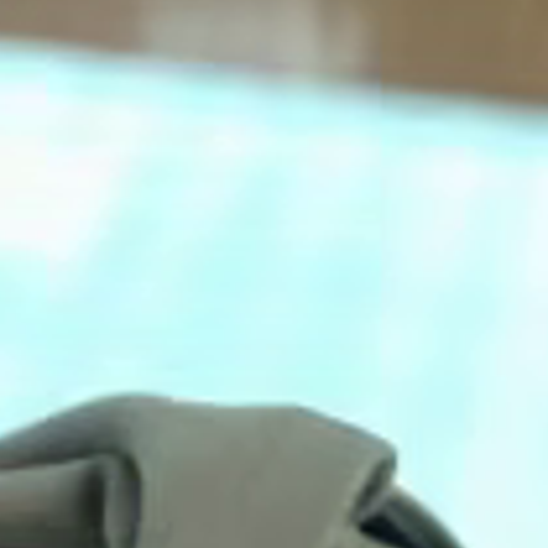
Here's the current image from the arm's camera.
Query: Can you tell how far the surface at column 112, row 174 is from the camera?
[1] 36.5 centimetres [2] 16.9 centimetres [3] 78.7 centimetres
Result: 3
Query: Measure how far the surface at column 300, row 138 and the surface at column 28, row 80 are from each other.
[1] 41.2 centimetres [2] 86.4 centimetres [3] 9.4 centimetres [4] 19.7 centimetres
Result: 4
Query: How far are the surface at column 112, row 174 and the surface at column 106, row 362 from each other?
[1] 28.8 centimetres [2] 14.2 centimetres
Result: 2
Query: Estimate how far the surface at column 425, row 430 lies from the surface at column 404, row 237 in the physical scene.
[1] 3.0 centimetres [2] 6.3 centimetres [3] 13.4 centimetres [4] 1.4 centimetres
Result: 3
